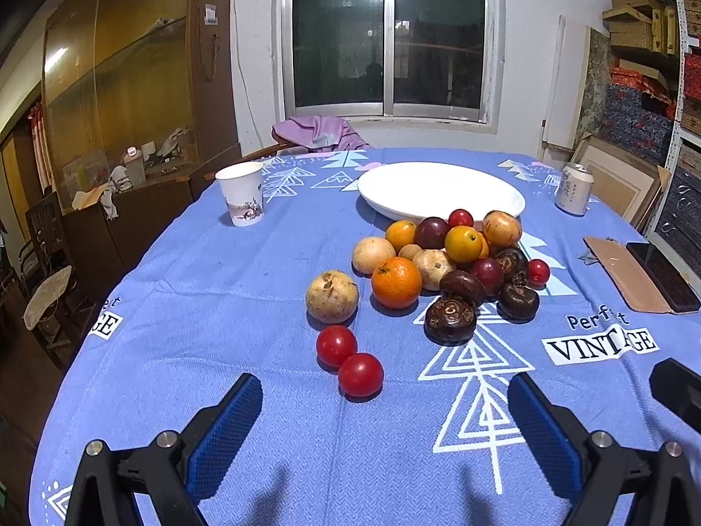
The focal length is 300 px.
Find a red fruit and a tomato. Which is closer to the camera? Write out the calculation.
Red fruit: pixel (460, 217), depth ~ 29.4 cm
Tomato: pixel (335, 344), depth ~ 21.3 cm
Depths: 21.3 < 29.4
Answer: tomato
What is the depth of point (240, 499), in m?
0.136
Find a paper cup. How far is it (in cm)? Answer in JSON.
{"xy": [241, 180], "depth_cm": 35.9}
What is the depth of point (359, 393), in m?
0.193
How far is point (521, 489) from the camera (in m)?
0.143
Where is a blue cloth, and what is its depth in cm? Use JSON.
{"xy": [422, 487], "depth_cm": 15.0}
